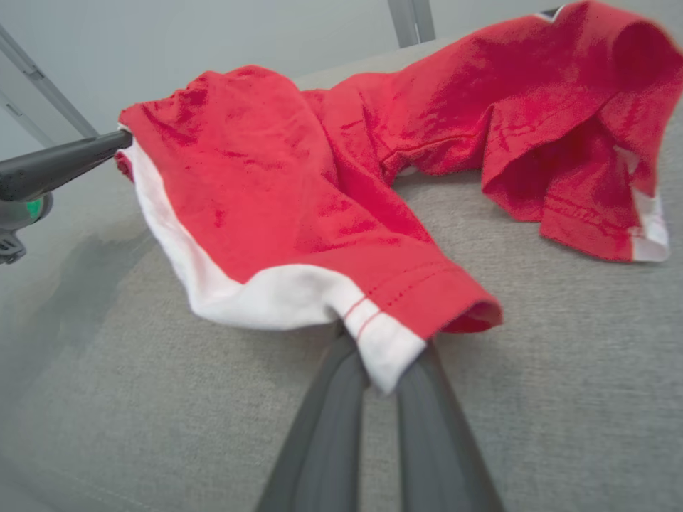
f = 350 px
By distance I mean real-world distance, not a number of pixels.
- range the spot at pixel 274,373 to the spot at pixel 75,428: 15.2 centimeters.
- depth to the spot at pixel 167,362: 22.0 centimeters.
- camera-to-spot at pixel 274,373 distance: 18.3 centimeters.
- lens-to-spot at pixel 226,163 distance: 23.4 centimeters.
